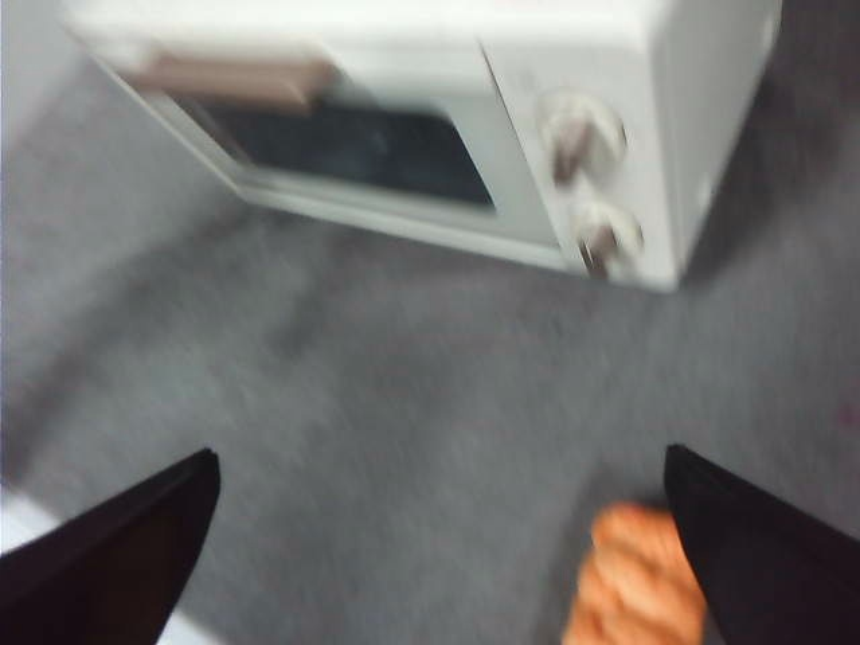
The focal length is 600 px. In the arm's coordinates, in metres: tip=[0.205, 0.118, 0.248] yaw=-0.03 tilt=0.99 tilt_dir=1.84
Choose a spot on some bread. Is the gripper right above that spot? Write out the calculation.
Bread: at (640, 583)
Spot straight below the gripper: (611, 595)
Error right in the image ~ 0.013 m
Error up in the image ~ 0.004 m
Image right, in the arm's axes = (cos(yaw), sin(yaw)) = (cos(-0.03), sin(-0.03)) = (1.000, -0.030)
Image up, in the arm's axes = (-sin(yaw), cos(yaw)) = (0.030, 1.000)
Move = error right * image right + error up * image up = 0.013 * (1.000, -0.030) + 0.004 * (0.030, 1.000) = (0.013, 0.004) m
New position = tip + move = (0.205, 0.118) + (0.013, 0.004) = (0.218, 0.122) m
Distance to move = sqrt(0.013**2 + 0.004**2) = 0.014 m
Lined up (within 0.02 m)? 0.014 < 0.02, so yes
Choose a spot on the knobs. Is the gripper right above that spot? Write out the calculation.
Knobs: at (586, 135)
Spot straight below the gripper: (611, 595)
Error right in the image ~ 0.032 m, ignoring height (the point only appears left of the landing spot because of the viewpoint)
Error up in the image ~ 0.151 m
Image right, in the arm's axes = (cos(yaw), sin(yaw)) = (cos(-0.03), sin(-0.03)) = (1.000, -0.030)
Image up, in the arm's axes = (-sin(yaw), cos(yaw)) = (0.030, 1.000)
Move = error right * image right + error up * image up = 0.032 * (1.000, -0.030) + 0.151 * (0.030, 1.000) = (0.037, 0.150) m
New position = tip + move = (0.205, 0.118) + (0.037, 0.150) = (0.242, 0.268) m
Distance to move = sqrt(0.037**2 + 0.150**2) = 0.154 m
Lined up (within 0.02 m)? 0.154 >= 0.02, so no
